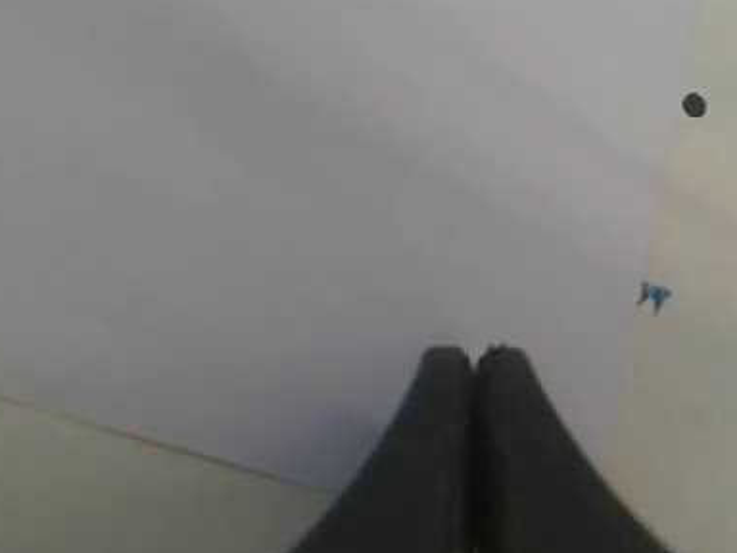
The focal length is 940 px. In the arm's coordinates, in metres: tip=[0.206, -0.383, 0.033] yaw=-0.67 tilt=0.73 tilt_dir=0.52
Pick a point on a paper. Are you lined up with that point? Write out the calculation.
Paper: pixel (265, 70)
Going straight down, the gripper lands at: (463, 419)
Offset right in the picture ≈ -0.029 m
Offset up in the picture ≈ 0.046 m
Picture right, in the arm's axes = (cos(yaw), sin(yaw)) = (cos(-0.67), sin(-0.67)) = (0.784, -0.621)
Picture up, in the arm's axes = (-sin(yaw), cos(yaw)) = (0.621, 0.784)
Move = offset right * picture right + offset up * picture up = -0.029 * (0.784, -0.621) + 0.046 * (0.621, 0.784) = (0.006, 0.054) m
Target = tip + move = (0.206, -0.383) + (0.006, 0.054) = (0.212, -0.329) m
Length of the move = sqrt(0.006^2 + 0.054^2) = 0.054 m
Lined up (within 0.02 m)? 0.054 >= 0.02, so no
